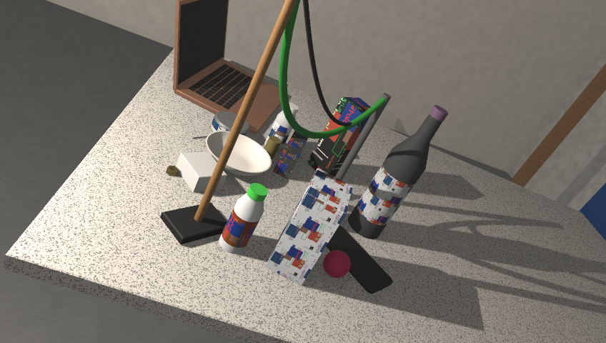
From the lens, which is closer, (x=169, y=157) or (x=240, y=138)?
(x=169, y=157)

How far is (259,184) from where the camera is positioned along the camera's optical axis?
0.736 m

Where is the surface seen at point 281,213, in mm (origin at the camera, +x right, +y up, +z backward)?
(-41, -82, -916)

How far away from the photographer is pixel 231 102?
118.7cm

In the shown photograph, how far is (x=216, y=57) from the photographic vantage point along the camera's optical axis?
1.340 m

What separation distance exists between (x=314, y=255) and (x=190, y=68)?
65.3cm

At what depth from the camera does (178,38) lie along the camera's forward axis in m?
1.062

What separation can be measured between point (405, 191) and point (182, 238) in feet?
1.440

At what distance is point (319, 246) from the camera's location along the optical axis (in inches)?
28.83

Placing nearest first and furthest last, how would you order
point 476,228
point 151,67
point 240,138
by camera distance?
point 240,138 < point 476,228 < point 151,67

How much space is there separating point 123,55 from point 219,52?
1.577 metres

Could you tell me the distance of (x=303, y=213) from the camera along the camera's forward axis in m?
0.712

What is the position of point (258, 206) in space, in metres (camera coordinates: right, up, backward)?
(-0.069, -0.055, -0.726)

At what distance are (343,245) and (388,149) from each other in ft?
1.937

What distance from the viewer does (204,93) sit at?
1.165 meters

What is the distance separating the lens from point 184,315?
64.4 centimetres

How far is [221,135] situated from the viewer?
39.62 inches

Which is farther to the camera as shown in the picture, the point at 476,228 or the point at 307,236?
the point at 476,228

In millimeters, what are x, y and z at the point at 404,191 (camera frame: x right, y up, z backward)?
(200, -40, -919)

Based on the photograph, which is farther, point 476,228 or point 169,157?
point 476,228

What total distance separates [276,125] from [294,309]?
47.6cm

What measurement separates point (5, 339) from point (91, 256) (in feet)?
2.463

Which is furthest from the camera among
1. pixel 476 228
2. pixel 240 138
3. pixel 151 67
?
pixel 151 67
